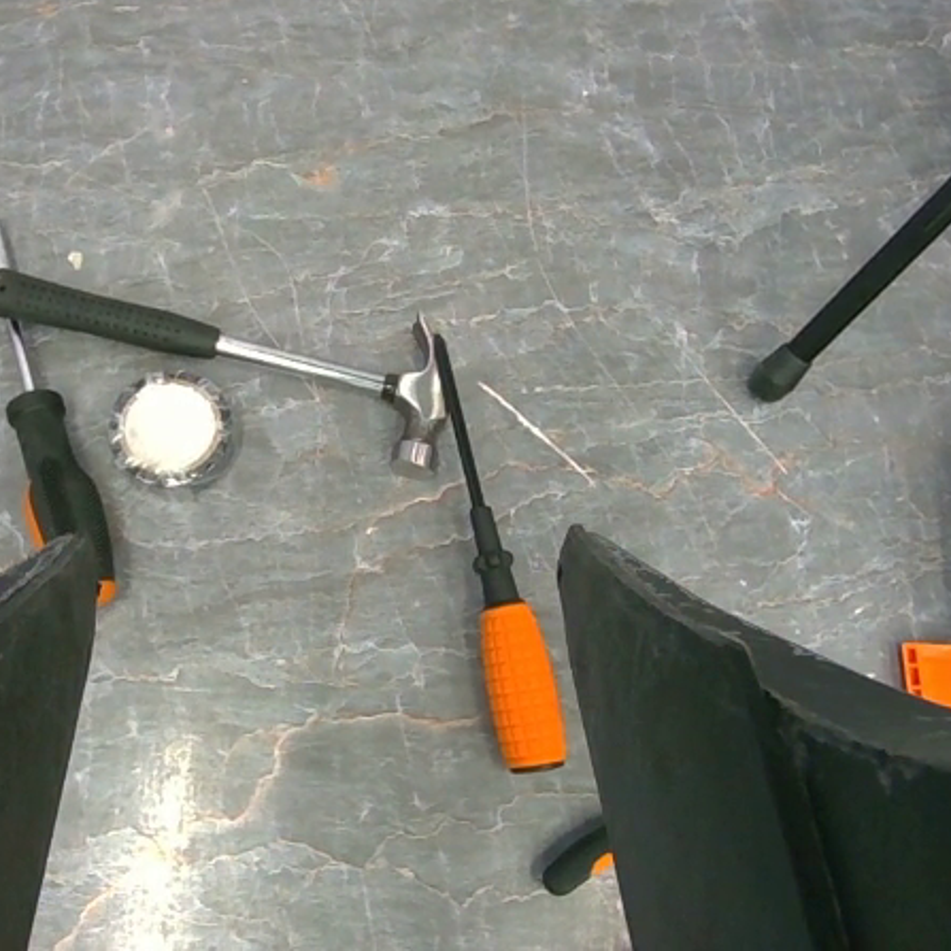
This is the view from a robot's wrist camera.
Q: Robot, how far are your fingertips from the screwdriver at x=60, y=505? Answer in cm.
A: 24.5
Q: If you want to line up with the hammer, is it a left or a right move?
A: left
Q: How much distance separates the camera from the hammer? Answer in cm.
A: 40.5
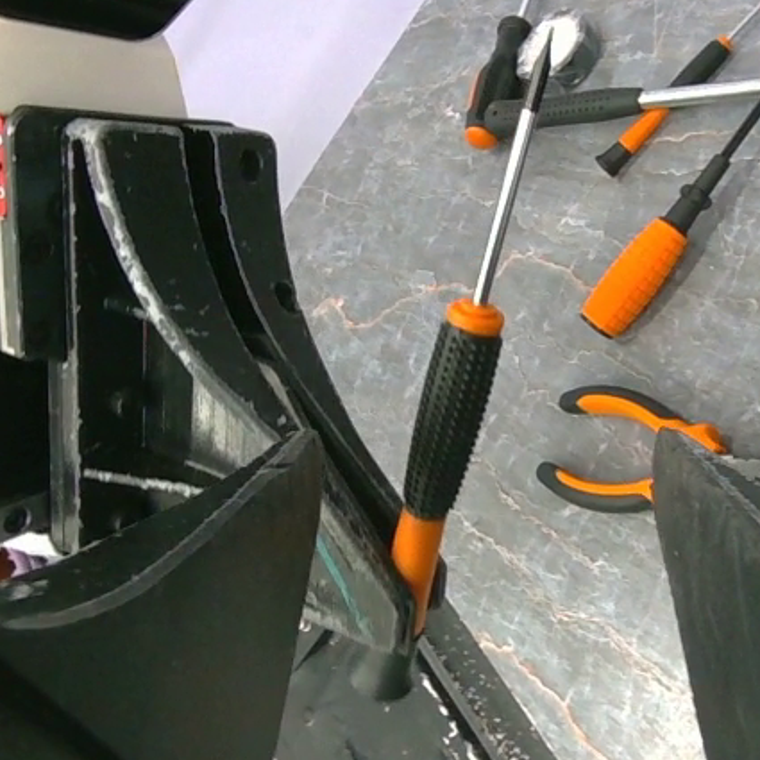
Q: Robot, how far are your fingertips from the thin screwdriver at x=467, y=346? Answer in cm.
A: 2.0
